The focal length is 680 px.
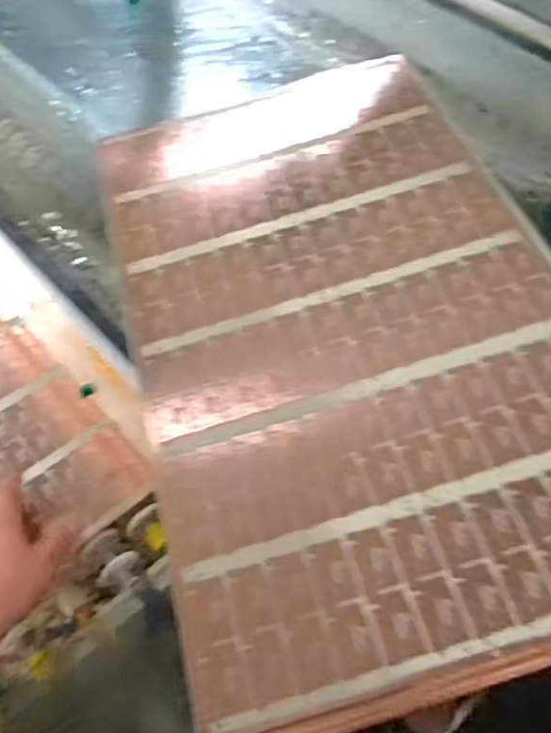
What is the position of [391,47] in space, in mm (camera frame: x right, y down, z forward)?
(141, -393, 827)

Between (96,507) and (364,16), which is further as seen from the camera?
(364,16)

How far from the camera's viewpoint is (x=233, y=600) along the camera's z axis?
0.39 meters

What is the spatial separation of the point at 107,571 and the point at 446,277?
0.37 m

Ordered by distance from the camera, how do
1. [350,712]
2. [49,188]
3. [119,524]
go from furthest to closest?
[49,188] > [119,524] > [350,712]

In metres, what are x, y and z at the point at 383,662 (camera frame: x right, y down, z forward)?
(0.055, 0.153, 0.358)

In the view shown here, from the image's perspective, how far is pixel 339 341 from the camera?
0.47m

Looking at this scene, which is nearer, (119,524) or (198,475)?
(198,475)

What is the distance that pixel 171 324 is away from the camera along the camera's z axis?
0.50 metres

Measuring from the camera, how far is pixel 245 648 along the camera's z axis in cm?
37.1

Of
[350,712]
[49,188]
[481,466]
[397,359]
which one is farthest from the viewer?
[49,188]

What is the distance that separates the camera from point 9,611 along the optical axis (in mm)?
474

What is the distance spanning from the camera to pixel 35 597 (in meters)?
0.50

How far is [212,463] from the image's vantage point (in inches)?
17.05

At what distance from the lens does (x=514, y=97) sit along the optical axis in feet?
2.51

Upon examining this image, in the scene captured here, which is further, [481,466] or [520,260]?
[520,260]

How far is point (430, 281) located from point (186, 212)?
21.2 centimetres

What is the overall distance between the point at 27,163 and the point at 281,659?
0.69 meters

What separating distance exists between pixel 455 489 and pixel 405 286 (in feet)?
0.52

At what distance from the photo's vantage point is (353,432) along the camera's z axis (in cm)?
43.3

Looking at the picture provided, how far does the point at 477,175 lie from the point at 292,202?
14.8cm

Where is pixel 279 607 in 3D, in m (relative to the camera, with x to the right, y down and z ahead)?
(0.001, 0.134, 0.381)

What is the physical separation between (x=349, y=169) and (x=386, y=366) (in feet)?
0.67
